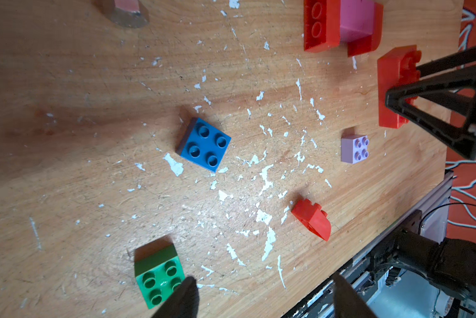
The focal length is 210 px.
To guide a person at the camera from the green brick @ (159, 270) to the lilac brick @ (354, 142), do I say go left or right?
Right.

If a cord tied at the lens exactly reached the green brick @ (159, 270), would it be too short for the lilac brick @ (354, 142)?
Yes.

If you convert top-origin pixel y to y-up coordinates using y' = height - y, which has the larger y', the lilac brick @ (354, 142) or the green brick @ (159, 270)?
The lilac brick.

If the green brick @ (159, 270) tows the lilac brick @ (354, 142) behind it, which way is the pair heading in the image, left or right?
Left.

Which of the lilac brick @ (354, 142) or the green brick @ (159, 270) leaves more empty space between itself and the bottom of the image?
The lilac brick.

